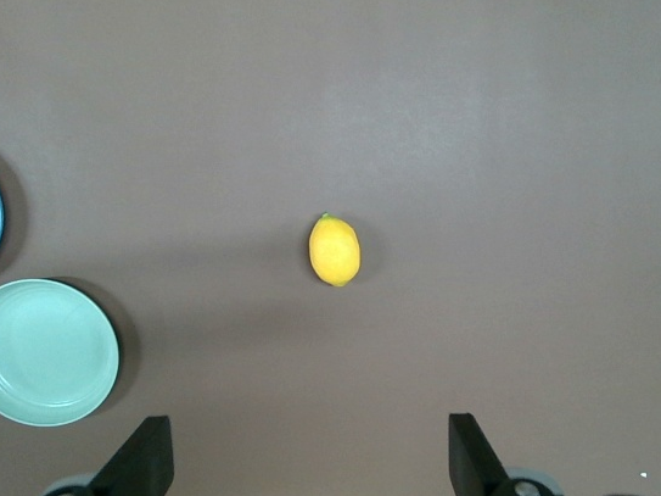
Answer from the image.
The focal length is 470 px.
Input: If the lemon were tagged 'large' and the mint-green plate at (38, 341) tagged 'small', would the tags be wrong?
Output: yes
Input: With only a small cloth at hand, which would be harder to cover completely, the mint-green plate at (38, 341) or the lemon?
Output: the mint-green plate
